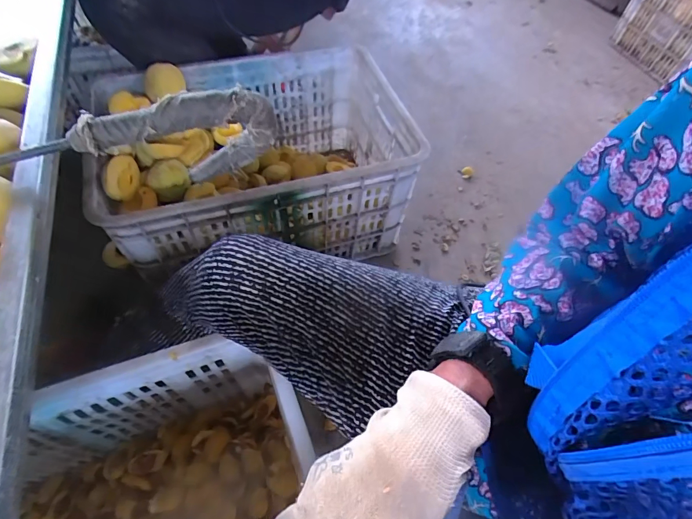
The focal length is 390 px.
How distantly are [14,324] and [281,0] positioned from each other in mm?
1007

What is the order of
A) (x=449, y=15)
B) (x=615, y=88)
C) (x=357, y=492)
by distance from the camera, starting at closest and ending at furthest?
(x=357, y=492) → (x=615, y=88) → (x=449, y=15)

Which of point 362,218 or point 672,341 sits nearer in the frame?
point 672,341

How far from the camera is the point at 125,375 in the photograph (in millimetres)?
425

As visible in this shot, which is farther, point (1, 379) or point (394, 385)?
point (394, 385)

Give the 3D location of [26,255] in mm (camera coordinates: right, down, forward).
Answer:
(-242, -3, 297)

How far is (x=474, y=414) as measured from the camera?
0.704 feet

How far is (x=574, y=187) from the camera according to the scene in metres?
0.27

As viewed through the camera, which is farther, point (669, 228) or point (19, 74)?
point (19, 74)

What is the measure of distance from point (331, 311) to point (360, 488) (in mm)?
186

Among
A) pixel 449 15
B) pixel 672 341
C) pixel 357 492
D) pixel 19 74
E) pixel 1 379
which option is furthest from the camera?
pixel 449 15

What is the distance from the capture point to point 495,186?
3.252ft

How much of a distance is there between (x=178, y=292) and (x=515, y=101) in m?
1.21

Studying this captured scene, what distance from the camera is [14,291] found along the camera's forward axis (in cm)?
28.0

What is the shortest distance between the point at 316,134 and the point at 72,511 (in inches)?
33.80

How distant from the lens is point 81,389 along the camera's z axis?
417 mm

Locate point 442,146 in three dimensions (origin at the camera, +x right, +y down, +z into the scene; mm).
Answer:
(262, -306, 1066)

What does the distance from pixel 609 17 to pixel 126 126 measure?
1950mm

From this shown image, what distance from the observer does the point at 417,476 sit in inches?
7.97

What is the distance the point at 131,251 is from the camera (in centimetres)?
61.2

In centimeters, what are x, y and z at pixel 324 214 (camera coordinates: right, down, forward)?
(-3.8, -8.1, 69.5)

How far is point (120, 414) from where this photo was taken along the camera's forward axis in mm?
490

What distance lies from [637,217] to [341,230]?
55.1 centimetres
